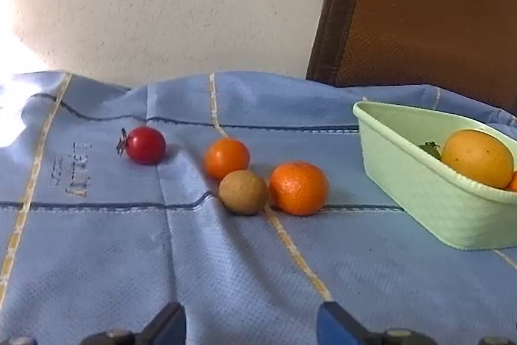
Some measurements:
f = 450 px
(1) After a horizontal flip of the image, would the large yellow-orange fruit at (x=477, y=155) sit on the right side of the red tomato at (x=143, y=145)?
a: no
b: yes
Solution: a
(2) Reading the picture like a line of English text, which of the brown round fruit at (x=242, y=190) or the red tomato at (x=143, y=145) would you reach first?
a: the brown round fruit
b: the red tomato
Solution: b
